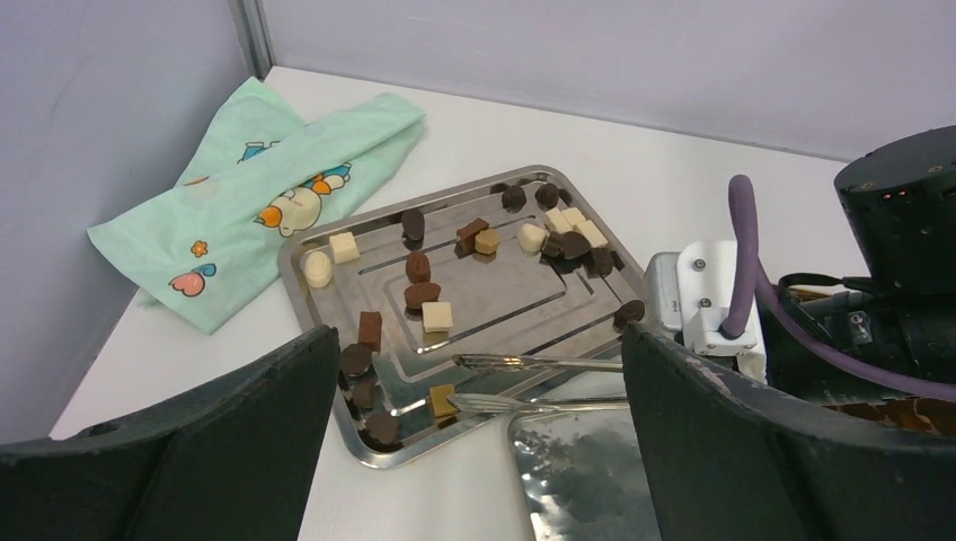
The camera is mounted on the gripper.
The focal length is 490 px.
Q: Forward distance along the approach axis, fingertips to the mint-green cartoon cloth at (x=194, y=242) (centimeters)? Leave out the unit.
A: 23.3
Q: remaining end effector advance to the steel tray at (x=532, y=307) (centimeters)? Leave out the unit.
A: 20.9
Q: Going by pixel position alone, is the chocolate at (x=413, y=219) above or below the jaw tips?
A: Above
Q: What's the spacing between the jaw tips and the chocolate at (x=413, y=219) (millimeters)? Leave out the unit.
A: 391
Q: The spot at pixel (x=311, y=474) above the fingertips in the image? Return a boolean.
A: False
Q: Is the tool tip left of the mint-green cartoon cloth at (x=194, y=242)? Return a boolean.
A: False
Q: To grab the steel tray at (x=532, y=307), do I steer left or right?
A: right
